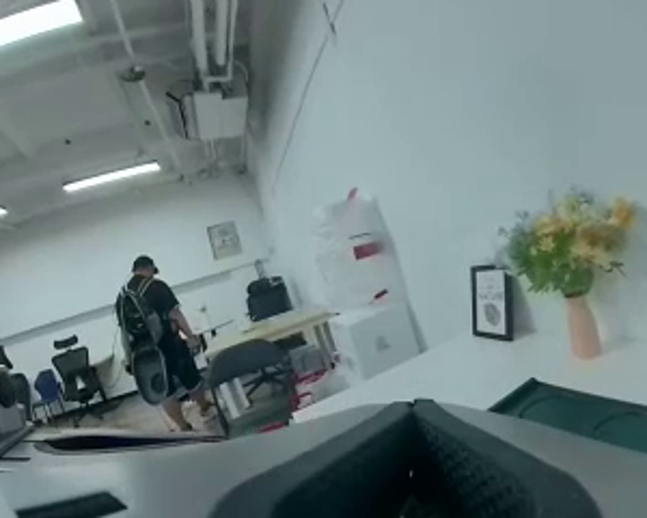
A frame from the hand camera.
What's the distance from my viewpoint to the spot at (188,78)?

approximately 2922 mm

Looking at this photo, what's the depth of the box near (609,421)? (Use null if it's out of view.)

approximately 245 mm

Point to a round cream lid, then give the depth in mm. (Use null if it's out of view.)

null

